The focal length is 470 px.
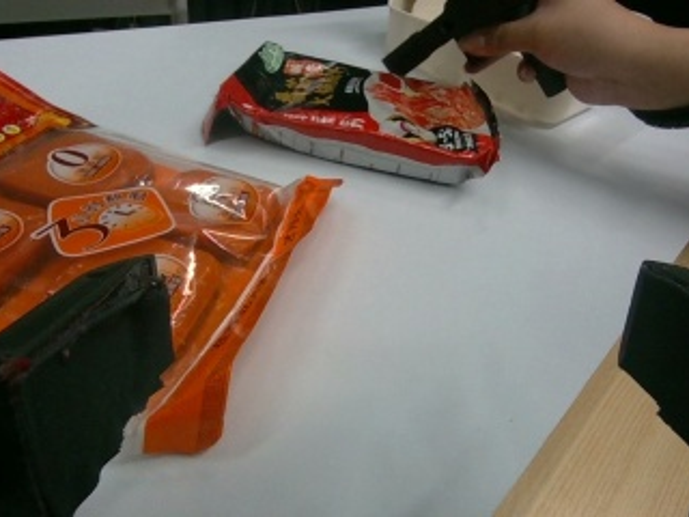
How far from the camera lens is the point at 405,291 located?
241 millimetres

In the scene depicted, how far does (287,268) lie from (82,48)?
0.32 m

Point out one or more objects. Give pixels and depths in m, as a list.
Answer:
- orange pack (89, 216): 0.213 m
- sauce pack (356, 110): 0.334 m

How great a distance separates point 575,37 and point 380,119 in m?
0.15

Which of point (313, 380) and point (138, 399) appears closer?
point (138, 399)

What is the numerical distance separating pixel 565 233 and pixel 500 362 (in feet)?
0.44

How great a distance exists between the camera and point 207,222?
0.733 feet

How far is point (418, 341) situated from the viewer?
217 mm

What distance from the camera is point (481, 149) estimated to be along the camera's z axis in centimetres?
30.2

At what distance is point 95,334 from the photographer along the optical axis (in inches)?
2.73

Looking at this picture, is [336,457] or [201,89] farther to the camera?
[201,89]

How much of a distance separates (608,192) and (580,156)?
5.8 cm

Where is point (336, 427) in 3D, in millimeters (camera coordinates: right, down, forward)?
(-3, 65, 179)

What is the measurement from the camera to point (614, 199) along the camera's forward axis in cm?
35.2

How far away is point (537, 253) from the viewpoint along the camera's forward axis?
0.933 ft

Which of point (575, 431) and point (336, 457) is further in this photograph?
point (575, 431)

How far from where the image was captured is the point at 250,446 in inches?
6.59

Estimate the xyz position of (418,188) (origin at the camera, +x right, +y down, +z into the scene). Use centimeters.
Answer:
(5.1, -4.8, 31.9)
